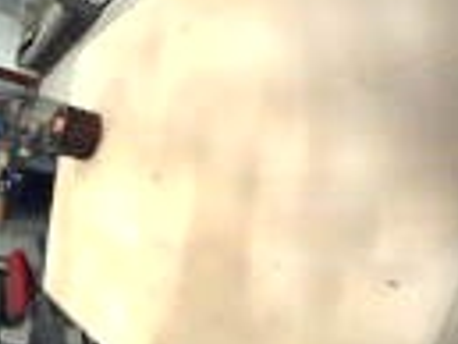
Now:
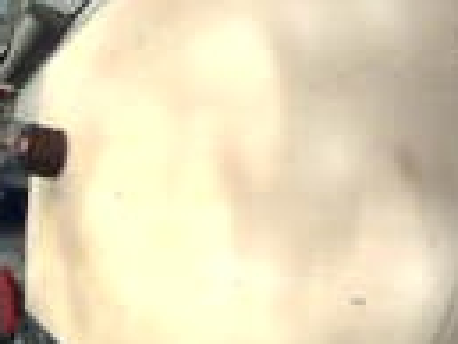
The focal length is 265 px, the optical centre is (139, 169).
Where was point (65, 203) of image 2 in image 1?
[94, 186]
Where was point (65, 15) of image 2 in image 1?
[94, 5]
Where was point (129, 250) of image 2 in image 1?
[156, 233]
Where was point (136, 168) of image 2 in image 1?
[169, 155]
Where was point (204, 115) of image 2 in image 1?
[240, 107]
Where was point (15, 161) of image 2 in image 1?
[48, 140]
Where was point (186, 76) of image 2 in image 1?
[224, 69]
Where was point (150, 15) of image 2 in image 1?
[189, 9]
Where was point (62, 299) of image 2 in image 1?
[85, 280]
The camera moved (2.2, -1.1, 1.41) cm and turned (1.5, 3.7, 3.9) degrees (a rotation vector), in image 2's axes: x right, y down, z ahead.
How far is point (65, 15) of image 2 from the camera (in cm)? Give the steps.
Same point in image 1: (94, 5)
Lens distortion: too large to triangulate
Depth ~ 261.0 cm
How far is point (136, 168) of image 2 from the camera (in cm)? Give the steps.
Same point in image 1: (169, 155)
Lens distortion: small
With the camera's turn undone = (169, 155) rotated by (-1.5, -3.7, -3.9) degrees = (151, 161)
Disparity in x = 151 - 136 = 15 px
Pixels from centre = 151 - 139 = 12 px
Depth = (focal length * move right - pixels from centre * move ahead) / disparity = (265 * 2.2 - 12 * 1.41) / 15 = (583 - 16.92) / 15 = 566.08 / 15 = 37.7 cm
